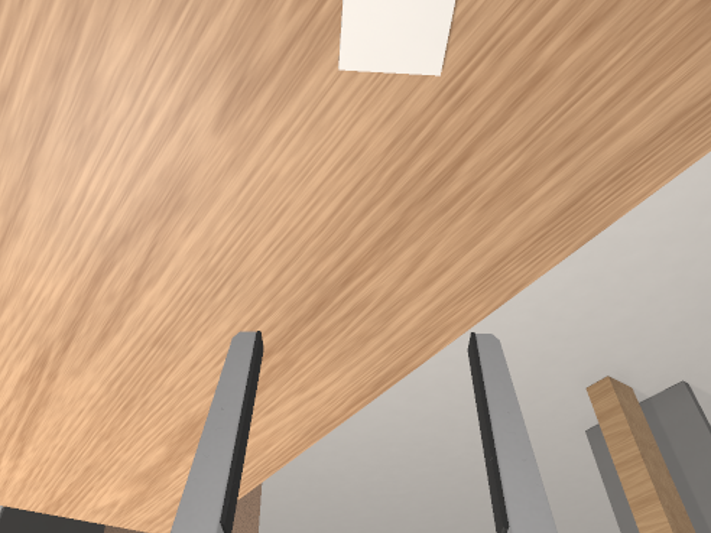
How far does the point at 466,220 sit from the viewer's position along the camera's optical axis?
13.67 inches

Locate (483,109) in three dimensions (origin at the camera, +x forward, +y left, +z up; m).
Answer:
(0.293, -0.065, 0.080)

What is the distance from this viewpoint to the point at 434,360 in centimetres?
193.2

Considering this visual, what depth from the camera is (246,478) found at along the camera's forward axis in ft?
1.932

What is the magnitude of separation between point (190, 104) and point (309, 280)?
141mm

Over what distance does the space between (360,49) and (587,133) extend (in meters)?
0.131

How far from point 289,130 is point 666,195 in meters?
1.424

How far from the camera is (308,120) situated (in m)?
0.294

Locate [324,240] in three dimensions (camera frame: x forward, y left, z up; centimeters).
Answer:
(35.4, 1.9, 1.6)

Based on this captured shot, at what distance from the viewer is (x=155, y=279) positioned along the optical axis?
372 millimetres

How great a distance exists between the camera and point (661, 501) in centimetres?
173.2

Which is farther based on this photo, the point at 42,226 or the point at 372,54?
the point at 42,226

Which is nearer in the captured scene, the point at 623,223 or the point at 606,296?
the point at 623,223

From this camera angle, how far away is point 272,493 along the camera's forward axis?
2640mm

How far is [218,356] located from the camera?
43.5 cm

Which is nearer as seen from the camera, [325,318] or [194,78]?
[194,78]

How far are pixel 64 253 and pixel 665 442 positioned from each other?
222.4 centimetres

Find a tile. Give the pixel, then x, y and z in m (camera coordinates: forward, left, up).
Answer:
(395,31), at (0.259, -0.018, 0.106)
